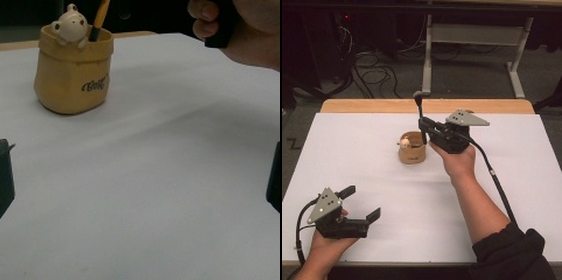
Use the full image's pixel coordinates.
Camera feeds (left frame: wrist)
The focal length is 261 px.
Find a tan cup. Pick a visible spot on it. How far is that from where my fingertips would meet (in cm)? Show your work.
Where the fingertips would meet: at (136, 154), depth ~ 11.4 cm
Tan cup: at (73, 77), depth ~ 25.6 cm
Forward = object depth - fingertip depth = 25.6 - 11.4 = 14.2 cm
Right of the fingertips ~ -4.9 cm
Down from the fingertips ~ -6.6 cm
Straight-line distance = sqrt(forward**2 + right**2 + down**2) = sqrt(14.2**2 + (-4.9)**2 + (-6.6)**2) = 16.4 cm
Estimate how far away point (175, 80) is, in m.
0.404
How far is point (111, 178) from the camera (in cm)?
21.2
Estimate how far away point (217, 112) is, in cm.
33.4
